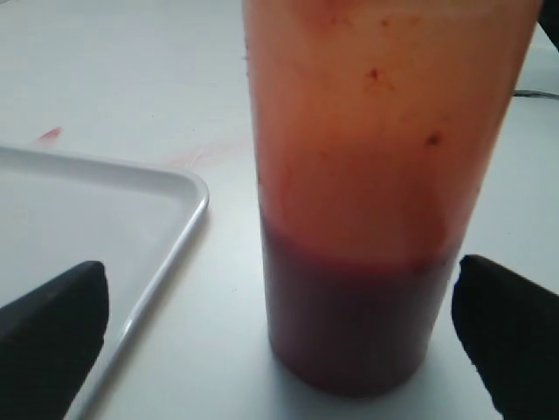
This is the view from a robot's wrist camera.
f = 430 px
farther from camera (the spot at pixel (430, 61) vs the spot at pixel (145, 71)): The spot at pixel (145, 71).
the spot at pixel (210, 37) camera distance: 18.1 inches.
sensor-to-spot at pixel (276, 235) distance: 5.2 inches.
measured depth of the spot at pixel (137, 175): 10.4 inches.
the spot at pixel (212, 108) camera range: 13.6 inches.
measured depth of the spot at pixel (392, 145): 3.6 inches.
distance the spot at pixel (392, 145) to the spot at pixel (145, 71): 13.9 inches.
